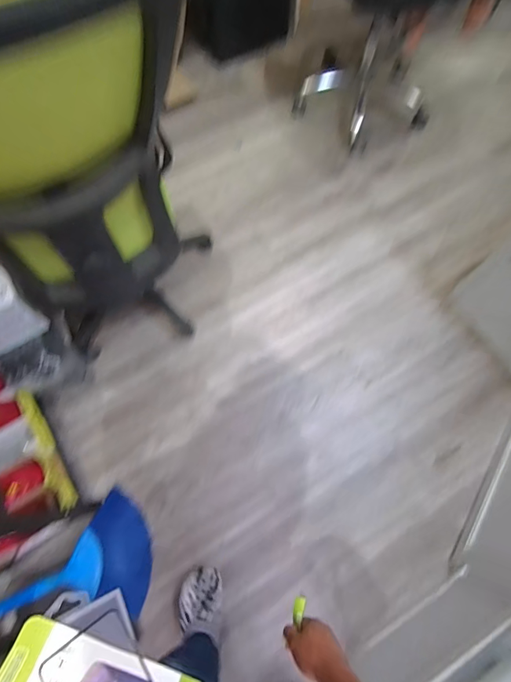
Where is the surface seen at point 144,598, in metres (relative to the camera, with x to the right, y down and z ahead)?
(-0.309, 0.716, 1.024)

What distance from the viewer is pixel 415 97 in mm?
1446

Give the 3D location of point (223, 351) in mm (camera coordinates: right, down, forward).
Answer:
(-109, 36, 1247)

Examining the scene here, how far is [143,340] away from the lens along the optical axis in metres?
1.30

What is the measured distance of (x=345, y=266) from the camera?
1359 millimetres

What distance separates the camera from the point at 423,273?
1324 millimetres

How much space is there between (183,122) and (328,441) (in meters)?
1.48

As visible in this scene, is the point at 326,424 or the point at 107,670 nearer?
the point at 107,670

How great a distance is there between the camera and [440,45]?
5.543 feet

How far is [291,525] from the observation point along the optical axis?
1111 millimetres

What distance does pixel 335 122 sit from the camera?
1.58 m

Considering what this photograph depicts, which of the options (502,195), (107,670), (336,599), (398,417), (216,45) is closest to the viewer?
(107,670)

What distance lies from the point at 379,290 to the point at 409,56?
105.4 cm

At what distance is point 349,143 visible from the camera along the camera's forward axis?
145.4 centimetres

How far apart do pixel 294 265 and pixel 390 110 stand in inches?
31.53

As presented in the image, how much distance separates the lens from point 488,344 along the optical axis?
1207mm

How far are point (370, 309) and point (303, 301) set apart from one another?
0.24m

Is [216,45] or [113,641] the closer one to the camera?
[113,641]

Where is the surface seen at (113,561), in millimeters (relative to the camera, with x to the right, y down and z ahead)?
(-396, 616, 1027)

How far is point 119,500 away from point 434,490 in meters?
0.96

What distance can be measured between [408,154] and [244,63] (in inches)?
34.66

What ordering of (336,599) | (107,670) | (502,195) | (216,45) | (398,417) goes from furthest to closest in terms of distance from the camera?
(216,45), (502,195), (398,417), (336,599), (107,670)
